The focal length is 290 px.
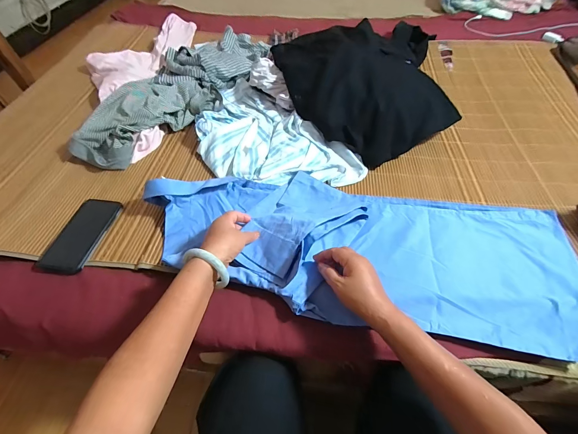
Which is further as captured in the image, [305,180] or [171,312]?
[305,180]

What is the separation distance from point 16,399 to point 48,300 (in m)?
0.54

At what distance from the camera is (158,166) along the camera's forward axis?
0.66 metres

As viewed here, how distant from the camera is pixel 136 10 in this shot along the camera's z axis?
1.06 meters

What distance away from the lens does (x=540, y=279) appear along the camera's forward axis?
1.615 ft

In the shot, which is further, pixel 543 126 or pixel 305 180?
pixel 543 126

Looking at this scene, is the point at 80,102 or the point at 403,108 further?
the point at 80,102

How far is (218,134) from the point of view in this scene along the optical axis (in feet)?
2.21

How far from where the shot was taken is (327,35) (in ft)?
2.67

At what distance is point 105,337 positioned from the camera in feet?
1.50

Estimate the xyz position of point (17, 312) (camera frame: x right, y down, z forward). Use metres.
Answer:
(-0.463, 0.163, 0.492)

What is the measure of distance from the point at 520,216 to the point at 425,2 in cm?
124.0

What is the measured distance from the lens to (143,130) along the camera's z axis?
675 millimetres

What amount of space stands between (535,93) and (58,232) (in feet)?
4.29

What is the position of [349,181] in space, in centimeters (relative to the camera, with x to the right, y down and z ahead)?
(13.4, -8.0, 64.4)

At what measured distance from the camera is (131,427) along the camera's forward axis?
290mm

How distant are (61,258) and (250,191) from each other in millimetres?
355

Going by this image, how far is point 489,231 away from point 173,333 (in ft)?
1.90

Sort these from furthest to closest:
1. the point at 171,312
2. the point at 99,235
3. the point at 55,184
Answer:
the point at 55,184 > the point at 99,235 > the point at 171,312

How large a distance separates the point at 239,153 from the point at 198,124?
0.422ft

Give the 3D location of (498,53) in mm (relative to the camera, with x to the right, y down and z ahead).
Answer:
(738, -573, 1014)

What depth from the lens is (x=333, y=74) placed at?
658mm

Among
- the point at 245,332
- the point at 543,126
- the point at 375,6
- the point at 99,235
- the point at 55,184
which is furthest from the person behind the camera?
the point at 375,6
